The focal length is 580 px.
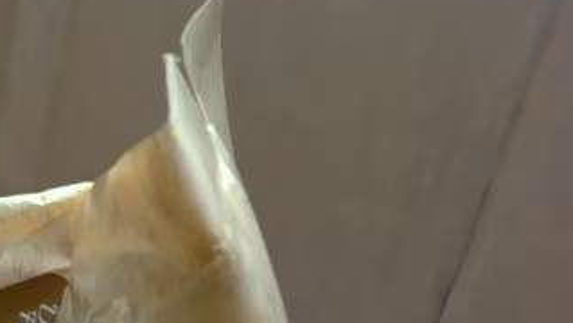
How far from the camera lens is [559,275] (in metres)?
0.194

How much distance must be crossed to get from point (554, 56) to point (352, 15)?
58 millimetres

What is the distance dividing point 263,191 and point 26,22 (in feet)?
0.280

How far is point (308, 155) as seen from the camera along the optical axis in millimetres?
176

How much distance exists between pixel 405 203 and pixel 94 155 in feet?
0.308

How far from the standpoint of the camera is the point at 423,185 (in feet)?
0.599

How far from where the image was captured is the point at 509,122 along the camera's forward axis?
183 mm

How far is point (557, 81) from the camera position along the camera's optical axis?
0.183 m

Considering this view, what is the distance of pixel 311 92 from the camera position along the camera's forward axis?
17.3 cm

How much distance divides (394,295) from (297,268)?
0.031 meters

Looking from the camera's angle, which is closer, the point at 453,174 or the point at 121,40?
the point at 121,40

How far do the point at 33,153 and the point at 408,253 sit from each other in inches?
4.64

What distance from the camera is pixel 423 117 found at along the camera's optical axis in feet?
0.587

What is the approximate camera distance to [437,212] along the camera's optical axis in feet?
0.606

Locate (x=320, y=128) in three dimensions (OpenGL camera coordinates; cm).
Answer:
(0.9, 1.0, -17.5)

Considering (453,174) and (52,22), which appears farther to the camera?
(453,174)

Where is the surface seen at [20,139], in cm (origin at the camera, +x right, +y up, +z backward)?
(-7.9, 0.7, -16.4)

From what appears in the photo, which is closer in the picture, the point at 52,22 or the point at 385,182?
the point at 52,22

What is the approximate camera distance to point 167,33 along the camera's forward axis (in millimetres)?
165

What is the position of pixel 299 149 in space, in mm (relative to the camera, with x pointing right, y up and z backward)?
(3, 3, -176)
